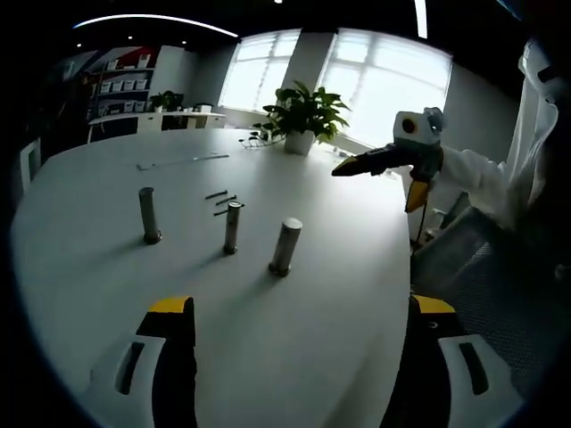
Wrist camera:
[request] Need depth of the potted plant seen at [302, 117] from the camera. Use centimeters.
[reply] Approx. 76.9 cm.
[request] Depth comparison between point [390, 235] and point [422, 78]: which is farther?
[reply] Point [422, 78].
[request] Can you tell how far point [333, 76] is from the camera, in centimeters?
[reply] Approx. 215.5 cm.
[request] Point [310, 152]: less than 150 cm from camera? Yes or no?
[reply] Yes.
